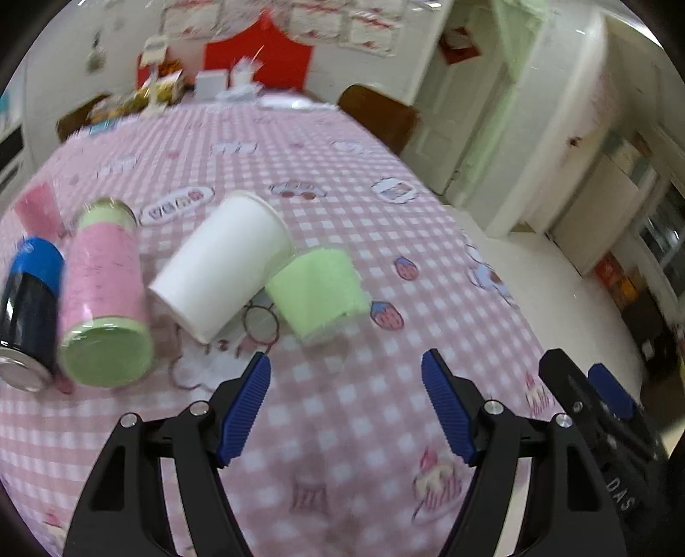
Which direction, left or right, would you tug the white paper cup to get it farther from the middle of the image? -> left
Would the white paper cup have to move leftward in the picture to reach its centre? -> no
